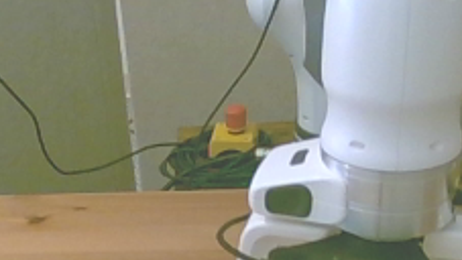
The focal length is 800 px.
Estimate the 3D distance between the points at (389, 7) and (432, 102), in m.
0.06
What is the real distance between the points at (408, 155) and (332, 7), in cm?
9.5
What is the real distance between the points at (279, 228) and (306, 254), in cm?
3.3
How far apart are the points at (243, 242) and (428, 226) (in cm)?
12.7
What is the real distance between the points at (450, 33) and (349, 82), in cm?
6.0
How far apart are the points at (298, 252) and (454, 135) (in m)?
0.13
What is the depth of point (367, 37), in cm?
43.3
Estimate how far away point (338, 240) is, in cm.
53.3
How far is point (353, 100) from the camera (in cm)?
45.6
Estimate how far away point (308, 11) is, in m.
0.51
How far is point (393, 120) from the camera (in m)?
0.45
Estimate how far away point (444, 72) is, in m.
0.44
